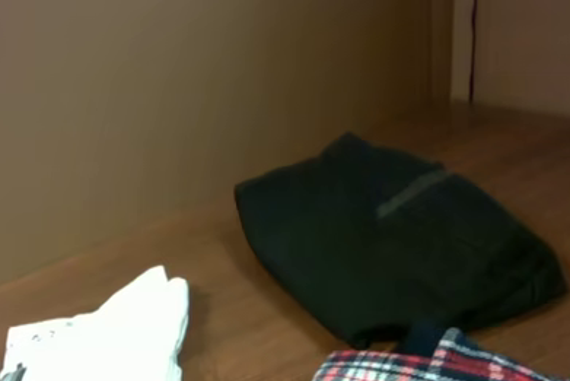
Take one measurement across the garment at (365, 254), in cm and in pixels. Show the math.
True size ≈ 16.4 cm
Edges: (287, 291), (490, 198)
Size in pixels = √((490 − 287)² + (291 − 198)²) = 223 px
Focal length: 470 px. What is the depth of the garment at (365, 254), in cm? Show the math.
Distance from the camera = focal length × true size / size in pixels = 470 × 16.4 / 223 = 34.6 cm
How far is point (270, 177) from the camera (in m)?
0.468
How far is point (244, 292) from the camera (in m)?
0.418
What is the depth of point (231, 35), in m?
0.533
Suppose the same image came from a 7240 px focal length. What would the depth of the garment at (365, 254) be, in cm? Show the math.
Distance from the camera = focal length × true size / size in pixels = 7240 × 16.4 / 223 = 532.4 cm
